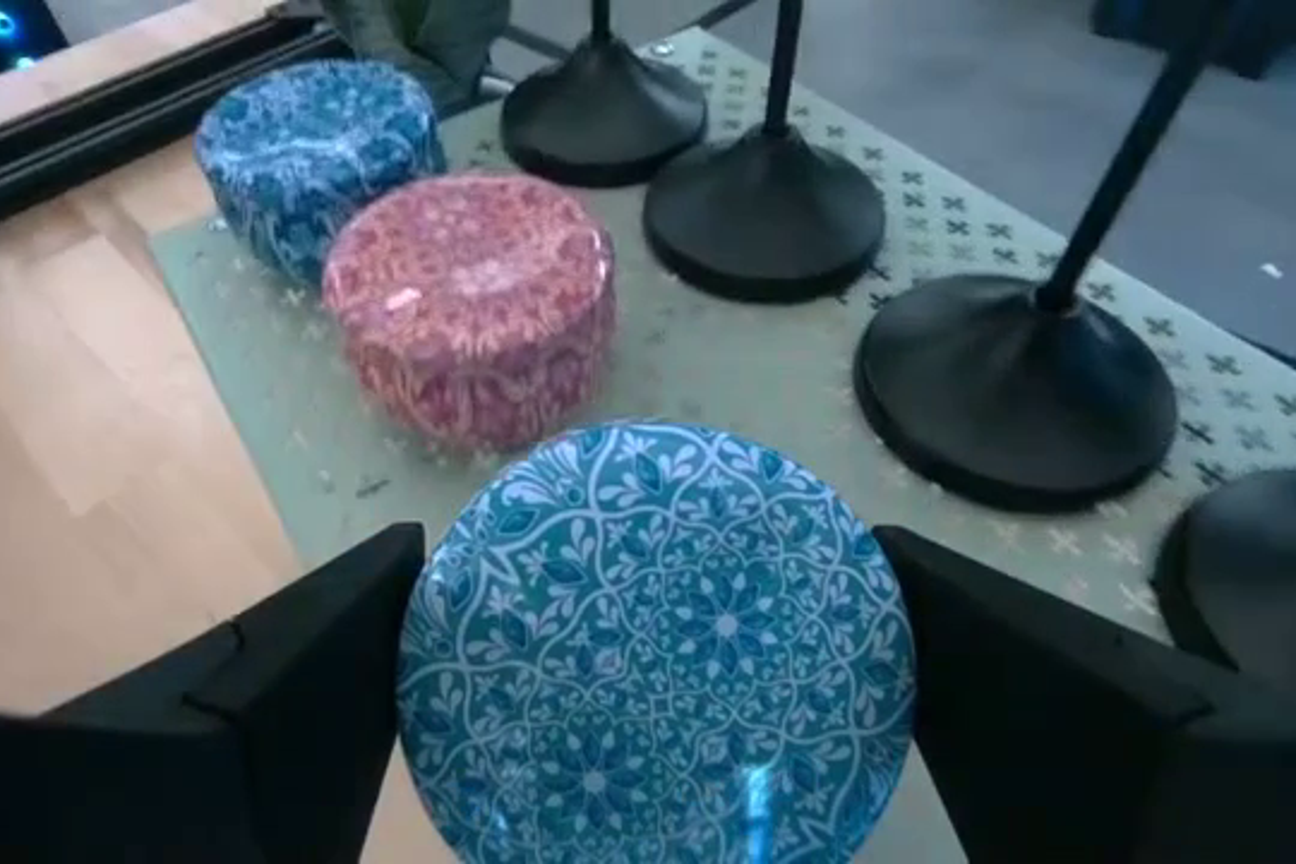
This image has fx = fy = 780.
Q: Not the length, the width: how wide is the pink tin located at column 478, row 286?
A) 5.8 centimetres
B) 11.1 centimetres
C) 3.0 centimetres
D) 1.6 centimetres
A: A
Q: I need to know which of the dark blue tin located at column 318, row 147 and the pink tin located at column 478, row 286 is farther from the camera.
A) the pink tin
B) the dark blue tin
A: B
